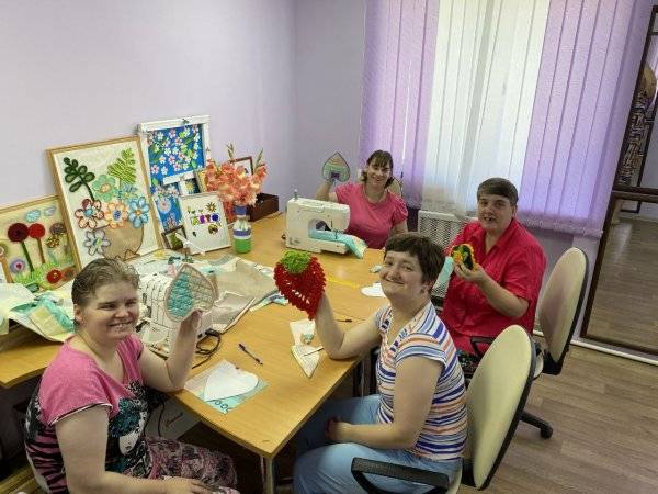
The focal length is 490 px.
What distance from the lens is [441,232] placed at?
10.8 feet

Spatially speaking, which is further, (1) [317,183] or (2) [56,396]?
(1) [317,183]

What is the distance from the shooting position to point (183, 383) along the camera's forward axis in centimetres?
150

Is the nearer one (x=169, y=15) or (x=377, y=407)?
(x=377, y=407)

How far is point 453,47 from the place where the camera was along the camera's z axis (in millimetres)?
2930

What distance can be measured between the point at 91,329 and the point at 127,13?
5.23 feet

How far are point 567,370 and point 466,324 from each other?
1.22 meters

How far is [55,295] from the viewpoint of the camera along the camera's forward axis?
1.90m

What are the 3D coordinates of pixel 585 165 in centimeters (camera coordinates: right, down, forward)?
(147, -47, 281)

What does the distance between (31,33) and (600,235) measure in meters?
3.02

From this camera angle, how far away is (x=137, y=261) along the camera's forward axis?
7.56 feet

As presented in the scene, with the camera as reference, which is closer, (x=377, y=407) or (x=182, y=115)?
(x=377, y=407)

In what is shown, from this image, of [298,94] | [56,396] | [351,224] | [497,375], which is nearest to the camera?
[56,396]

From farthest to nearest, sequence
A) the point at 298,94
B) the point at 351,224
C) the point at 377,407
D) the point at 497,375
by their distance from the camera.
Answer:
the point at 298,94 > the point at 351,224 > the point at 377,407 > the point at 497,375

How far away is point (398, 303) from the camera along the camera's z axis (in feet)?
4.99

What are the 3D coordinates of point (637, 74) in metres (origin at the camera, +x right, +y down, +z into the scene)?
(1.62, -0.91, 2.57)

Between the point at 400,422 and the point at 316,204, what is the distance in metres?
1.33

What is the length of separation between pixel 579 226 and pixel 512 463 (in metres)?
1.47

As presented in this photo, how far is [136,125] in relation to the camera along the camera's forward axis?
7.70 feet

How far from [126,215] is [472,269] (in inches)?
62.5

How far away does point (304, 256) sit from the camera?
166 cm

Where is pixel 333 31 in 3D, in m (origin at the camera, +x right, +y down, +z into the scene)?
(0.03, -1.43, 3.26)

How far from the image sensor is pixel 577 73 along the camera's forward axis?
2684 mm
